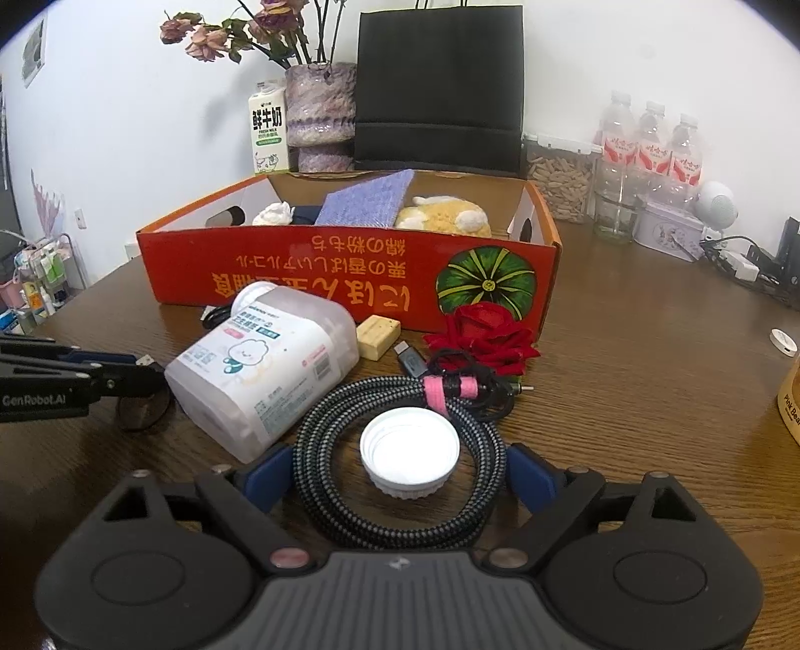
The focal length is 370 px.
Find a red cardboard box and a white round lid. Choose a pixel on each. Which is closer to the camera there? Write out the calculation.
Red cardboard box: at (406, 276), depth ~ 22.0 cm
White round lid: at (409, 445), depth ~ 14.9 cm
Depths: 14.9 < 22.0
Answer: white round lid
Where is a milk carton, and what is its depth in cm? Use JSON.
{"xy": [268, 104], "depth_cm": 52.3}
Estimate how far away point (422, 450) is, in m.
0.148
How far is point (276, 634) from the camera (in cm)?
3.8
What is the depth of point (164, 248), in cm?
24.7
